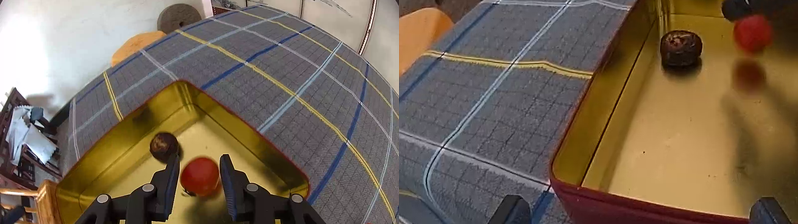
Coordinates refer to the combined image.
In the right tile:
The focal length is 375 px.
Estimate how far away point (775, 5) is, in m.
0.191
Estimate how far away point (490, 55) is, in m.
0.361
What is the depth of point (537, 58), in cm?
34.0
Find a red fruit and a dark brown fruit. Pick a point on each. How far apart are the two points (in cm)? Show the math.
Red fruit: pixel (753, 32), depth ~ 28.5 cm
Dark brown fruit: pixel (681, 50), depth ~ 29.9 cm
Offset in the image plane ~ 5.8 cm
Depth offset = 29.9 - 28.5 = 1.4 cm
Total distance = sqrt(offset in the image plane**2 + depth offset**2) = sqrt(5.8**2 + 1.4**2) = 6.0 cm
